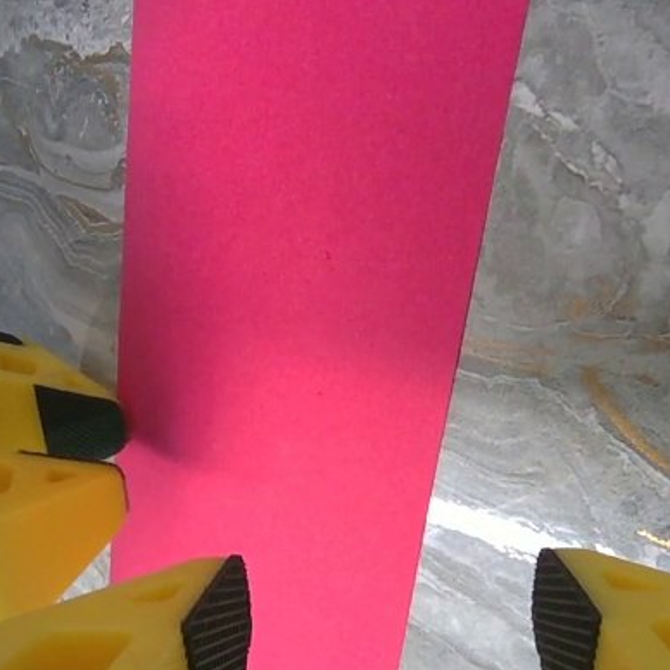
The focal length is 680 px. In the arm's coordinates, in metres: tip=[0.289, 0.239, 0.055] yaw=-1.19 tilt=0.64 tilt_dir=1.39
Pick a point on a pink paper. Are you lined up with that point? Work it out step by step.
Pink paper: at (325, 59)
Going straight down, the gripper lands at: (506, 490)
Gap right in the image ≈ -0.037 m
Gap up in the image ≈ 0.085 m
Image right, in the arm's axes = (cos(yaw), sin(yaw)) = (cos(-1.19), sin(-1.19)) = (0.372, -0.928)
Image up, in the arm's axes = (-sin(yaw), cos(yaw)) = (0.928, 0.372)
Move = gap right × image right + gap up × image up = -0.037 × (0.372, -0.928) + 0.085 × (0.928, 0.372) = (0.065, 0.066) m
Goal = tip + move = (0.289, 0.239) + (0.065, 0.066) = (0.354, 0.305) m
Length of the move = √(0.065² + 0.066²) = 0.093 m
Lined up (within 0.02 m)? 0.093 ≥ 0.02, so no
